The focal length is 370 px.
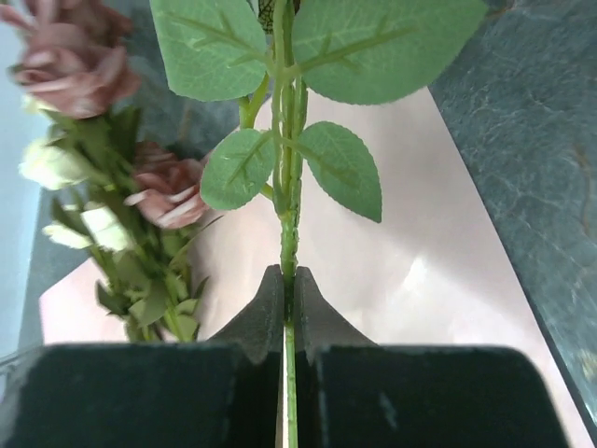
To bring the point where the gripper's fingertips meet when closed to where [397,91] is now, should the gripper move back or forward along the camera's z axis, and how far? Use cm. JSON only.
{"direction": "back", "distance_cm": 5.5}

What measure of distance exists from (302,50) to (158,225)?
5.70 inches

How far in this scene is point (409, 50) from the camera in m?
0.089

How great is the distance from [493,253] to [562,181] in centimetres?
3.4

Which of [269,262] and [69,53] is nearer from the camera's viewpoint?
[69,53]

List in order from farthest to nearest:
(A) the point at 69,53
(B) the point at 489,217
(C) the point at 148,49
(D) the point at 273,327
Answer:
(C) the point at 148,49, (A) the point at 69,53, (B) the point at 489,217, (D) the point at 273,327

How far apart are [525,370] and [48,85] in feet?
0.668

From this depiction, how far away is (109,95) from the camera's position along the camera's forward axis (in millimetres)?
180

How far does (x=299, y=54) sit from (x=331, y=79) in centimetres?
1.1

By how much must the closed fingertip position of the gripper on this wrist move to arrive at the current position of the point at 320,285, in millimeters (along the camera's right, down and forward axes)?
(15, 12, 48)

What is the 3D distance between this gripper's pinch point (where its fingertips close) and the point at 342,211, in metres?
0.046

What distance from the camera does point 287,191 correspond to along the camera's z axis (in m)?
0.115

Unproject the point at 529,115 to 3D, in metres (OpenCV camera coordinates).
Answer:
(0.079, -0.037, 0.123)

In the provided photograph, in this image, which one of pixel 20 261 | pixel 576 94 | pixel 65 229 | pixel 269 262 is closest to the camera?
pixel 576 94

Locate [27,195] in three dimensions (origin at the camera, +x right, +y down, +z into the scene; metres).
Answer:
(-0.345, -0.037, 0.461)

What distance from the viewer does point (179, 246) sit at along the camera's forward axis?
23.1 cm

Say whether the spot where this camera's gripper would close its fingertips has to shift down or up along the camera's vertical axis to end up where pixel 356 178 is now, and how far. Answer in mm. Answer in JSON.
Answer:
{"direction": "up", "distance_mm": 35}

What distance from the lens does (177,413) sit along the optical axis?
30mm

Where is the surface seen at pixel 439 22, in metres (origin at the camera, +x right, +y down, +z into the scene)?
(0.034, -0.047, 0.085)

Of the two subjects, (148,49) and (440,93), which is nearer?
(440,93)

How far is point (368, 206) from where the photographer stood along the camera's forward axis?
0.111 m

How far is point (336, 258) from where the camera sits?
186mm

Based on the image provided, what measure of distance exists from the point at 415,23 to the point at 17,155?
476mm

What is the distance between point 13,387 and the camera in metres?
0.032

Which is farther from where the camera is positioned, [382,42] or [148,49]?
[148,49]

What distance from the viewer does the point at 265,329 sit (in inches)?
3.31

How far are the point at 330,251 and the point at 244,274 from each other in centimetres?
7.1
